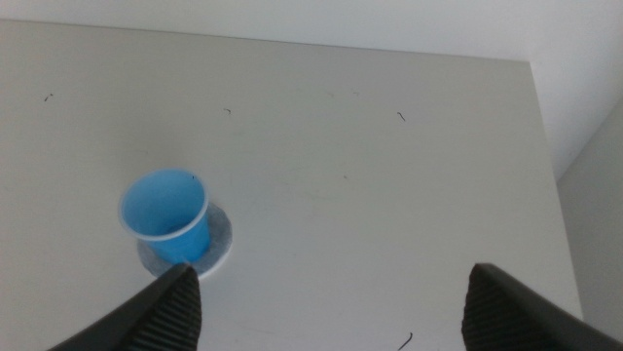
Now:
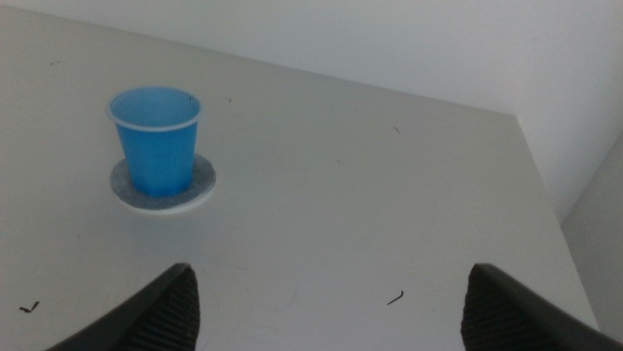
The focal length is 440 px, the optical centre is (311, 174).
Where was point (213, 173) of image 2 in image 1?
[228, 223]
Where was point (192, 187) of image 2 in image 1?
[211, 246]
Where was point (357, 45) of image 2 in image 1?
[353, 17]
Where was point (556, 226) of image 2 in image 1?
[559, 223]
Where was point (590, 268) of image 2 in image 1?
[600, 207]
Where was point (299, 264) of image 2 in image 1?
[318, 318]
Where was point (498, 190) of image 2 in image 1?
[504, 185]
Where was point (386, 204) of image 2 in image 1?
[394, 226]
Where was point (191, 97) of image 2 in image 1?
[193, 177]
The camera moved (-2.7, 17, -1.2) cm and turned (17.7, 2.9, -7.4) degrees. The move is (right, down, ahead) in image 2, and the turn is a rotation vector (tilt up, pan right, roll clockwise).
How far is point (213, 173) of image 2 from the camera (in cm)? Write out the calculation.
Match in image 1: (228, 223)
Lens distortion: small
Corrected for the turn = (228, 223) rotated by (-17.7, -2.9, 7.4) degrees = (181, 357)
Disparity in y = 357 − 173 = 184 px
Pixels from centre = 357 − 174 = 183 px
Depth = (focal length × move down − pixels from centre × move ahead) ÷ disparity = (440 × 17 − 183 × (-1.2)) ÷ 184 = (7480 − (-219.6)) ÷ 184 = 7699.6 ÷ 184 = 41.8 cm
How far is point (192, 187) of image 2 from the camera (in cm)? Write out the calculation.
Match in image 1: (211, 246)
Lens distortion: small
Corrected for the turn = (211, 246) rotated by (-17.7, -2.9, 7.4) degrees = (157, 382)
Disparity in y = 382 − 187 = 195 px
Pixels from centre = 382 − 174 = 208 px
Depth = (focal length × move down − pixels from centre × move ahead) ÷ disparity = (440 × 17 − 208 × (-1.2)) ÷ 195 = (7480 − (-249.6)) ÷ 195 = 7729.6 ÷ 195 = 39.6 cm
